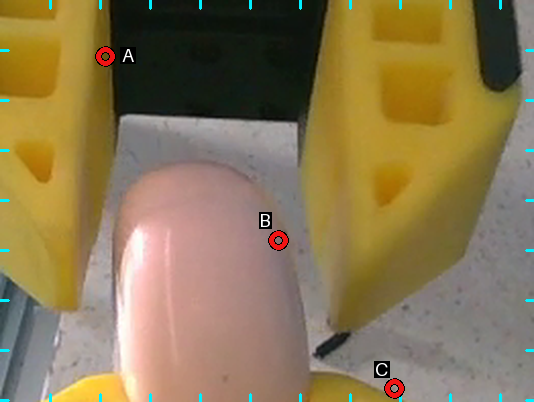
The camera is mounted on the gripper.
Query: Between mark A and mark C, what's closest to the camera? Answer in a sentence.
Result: Between mark A and mark C, the one more in the foreground is mark A.
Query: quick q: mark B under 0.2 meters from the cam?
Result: Yep.
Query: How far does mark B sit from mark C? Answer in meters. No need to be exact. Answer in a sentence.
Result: As the crow flies, mark C to mark B is 0.35 meters.
